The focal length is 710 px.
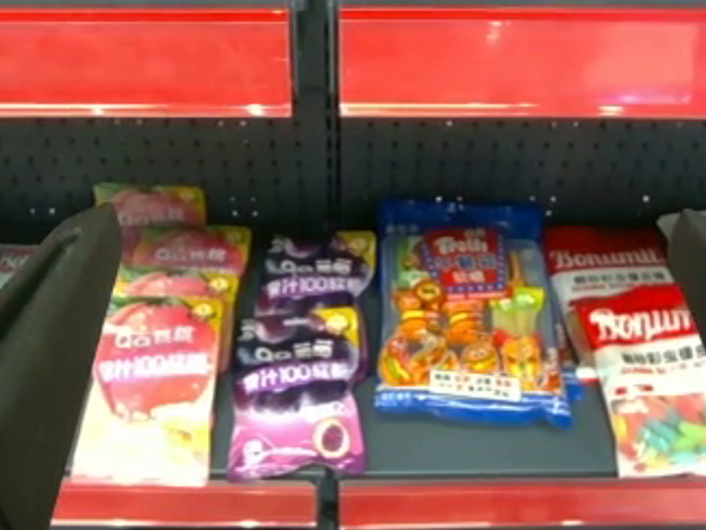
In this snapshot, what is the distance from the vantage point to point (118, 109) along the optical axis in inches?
10.86

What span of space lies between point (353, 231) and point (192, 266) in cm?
17.4

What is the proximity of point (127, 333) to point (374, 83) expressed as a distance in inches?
16.75

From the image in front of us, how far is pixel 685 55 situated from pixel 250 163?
1.641 feet

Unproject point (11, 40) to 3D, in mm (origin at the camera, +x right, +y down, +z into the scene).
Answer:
(-130, -86, 268)

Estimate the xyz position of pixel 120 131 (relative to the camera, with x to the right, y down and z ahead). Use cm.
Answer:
(-22.6, -13.0, 68.9)

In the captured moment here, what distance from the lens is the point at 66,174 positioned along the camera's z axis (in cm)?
72.4

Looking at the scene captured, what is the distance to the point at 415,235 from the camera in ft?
2.283

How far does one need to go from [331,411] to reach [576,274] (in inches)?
11.09

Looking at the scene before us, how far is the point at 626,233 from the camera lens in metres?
0.733

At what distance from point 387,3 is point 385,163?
0.453 m

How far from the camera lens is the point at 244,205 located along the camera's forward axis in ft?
2.443

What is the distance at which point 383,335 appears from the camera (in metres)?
0.623

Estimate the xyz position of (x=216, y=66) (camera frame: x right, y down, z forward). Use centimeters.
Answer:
(-5.1, -7.5, 26.8)

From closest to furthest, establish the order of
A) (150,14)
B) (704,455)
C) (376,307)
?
1. (150,14)
2. (704,455)
3. (376,307)

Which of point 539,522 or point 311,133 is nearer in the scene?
point 539,522

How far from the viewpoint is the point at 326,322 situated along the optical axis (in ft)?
2.133

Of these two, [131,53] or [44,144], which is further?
[44,144]

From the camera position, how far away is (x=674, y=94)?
271mm

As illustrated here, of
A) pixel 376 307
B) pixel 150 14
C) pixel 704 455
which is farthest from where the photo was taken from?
pixel 376 307

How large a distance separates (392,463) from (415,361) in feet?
0.285

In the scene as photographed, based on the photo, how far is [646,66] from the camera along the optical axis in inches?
10.49
